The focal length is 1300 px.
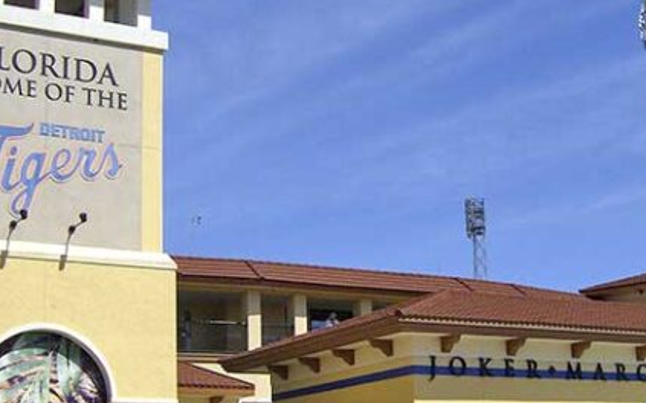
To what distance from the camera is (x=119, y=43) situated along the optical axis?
23.2 m

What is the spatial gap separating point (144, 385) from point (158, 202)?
10.6ft

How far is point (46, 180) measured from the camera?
2204 cm

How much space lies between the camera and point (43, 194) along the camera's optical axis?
21988mm

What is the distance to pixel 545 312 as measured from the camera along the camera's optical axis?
27241 mm

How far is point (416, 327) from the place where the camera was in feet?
78.3

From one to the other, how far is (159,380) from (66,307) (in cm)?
204

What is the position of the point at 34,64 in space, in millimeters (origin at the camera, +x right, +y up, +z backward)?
(-4871, 2305, -22287)

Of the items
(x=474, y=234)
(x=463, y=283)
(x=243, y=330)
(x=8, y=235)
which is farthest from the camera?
(x=474, y=234)

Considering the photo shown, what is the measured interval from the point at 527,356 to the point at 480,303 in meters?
1.79

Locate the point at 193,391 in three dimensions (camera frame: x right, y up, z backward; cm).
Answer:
(-250, -367, -2508)

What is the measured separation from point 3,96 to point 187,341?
15.5 metres

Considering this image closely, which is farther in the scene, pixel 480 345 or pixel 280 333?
pixel 280 333

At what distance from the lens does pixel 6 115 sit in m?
21.9

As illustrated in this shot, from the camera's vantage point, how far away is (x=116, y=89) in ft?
75.4

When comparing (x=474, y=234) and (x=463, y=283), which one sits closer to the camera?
(x=463, y=283)

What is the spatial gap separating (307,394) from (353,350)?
2.63m

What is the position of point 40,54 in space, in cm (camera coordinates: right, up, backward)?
(-479, 249, -2237)

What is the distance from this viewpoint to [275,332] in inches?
1498

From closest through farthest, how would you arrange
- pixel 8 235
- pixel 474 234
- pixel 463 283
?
pixel 8 235 < pixel 463 283 < pixel 474 234

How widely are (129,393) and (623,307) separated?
1427 centimetres

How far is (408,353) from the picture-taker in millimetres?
24371

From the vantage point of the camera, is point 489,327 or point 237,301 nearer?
point 489,327
